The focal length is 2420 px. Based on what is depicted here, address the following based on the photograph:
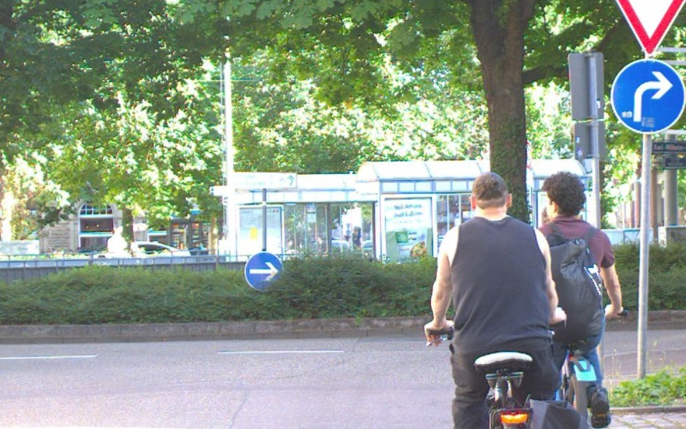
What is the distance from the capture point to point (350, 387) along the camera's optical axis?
22.6 m

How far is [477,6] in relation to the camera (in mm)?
39525

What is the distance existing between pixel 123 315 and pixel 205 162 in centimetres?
3998

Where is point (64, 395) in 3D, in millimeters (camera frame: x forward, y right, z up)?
(22297, -2562, -1653)

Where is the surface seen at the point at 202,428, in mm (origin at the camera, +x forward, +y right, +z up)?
(18140, -1052, -1593)

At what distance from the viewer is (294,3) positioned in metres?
34.7

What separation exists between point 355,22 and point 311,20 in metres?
5.08

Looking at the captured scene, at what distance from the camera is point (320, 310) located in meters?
35.9

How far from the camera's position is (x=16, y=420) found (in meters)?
19.7

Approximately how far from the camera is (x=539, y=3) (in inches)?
1450

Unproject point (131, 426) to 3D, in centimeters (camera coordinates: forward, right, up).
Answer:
(1843, -161, -161)

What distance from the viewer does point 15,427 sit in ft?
62.6

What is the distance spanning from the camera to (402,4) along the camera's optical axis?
35042 mm

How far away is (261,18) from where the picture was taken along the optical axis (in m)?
38.1

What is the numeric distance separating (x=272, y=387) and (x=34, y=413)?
2.83 meters
